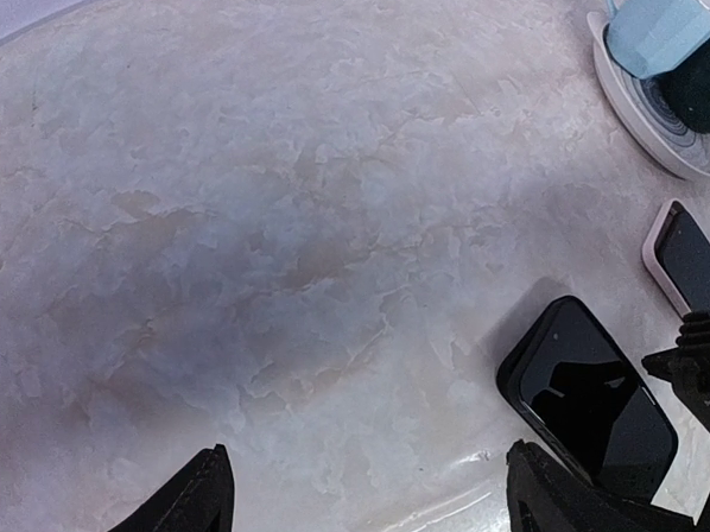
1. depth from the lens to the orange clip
No orange clip visible.
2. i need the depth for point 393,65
Approx. 0.264 m.
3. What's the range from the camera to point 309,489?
Approx. 0.180 m.
